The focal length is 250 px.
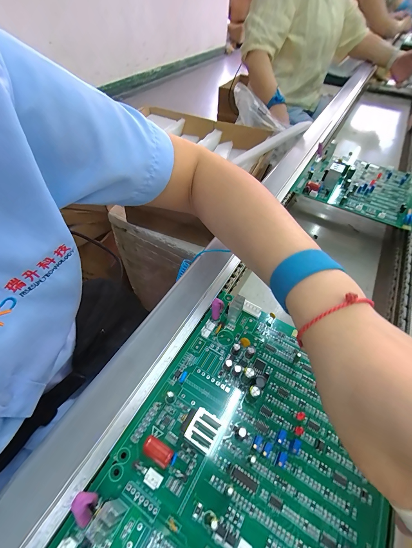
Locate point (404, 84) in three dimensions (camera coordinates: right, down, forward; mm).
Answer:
(800, -764, 996)

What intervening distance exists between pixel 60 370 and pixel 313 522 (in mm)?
289

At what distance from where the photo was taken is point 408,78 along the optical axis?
932mm

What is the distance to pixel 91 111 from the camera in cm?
18.3

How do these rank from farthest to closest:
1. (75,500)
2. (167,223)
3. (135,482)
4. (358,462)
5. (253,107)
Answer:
(253,107), (167,223), (135,482), (75,500), (358,462)

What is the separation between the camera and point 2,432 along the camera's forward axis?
19.9cm

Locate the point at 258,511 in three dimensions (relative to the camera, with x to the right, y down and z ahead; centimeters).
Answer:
(3.6, 16.4, 17.1)

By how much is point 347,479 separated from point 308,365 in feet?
0.27

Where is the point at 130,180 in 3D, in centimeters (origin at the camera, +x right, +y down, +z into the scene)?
(-6.5, -8.0, 21.3)

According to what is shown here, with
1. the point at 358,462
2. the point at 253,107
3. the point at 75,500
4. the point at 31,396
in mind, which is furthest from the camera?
the point at 253,107

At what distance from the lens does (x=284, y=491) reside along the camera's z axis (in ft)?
0.58

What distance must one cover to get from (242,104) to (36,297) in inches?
32.70

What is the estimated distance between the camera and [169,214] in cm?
60.3

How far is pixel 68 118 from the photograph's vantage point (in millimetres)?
173

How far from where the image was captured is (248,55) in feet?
2.84

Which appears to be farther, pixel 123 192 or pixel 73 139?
pixel 123 192

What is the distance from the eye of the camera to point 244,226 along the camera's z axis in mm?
212

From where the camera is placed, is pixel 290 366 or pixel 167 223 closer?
pixel 290 366

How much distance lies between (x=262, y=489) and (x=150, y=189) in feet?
0.84

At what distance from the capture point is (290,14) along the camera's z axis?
2.723ft

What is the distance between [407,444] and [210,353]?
0.17 m

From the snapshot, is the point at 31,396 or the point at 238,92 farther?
the point at 238,92
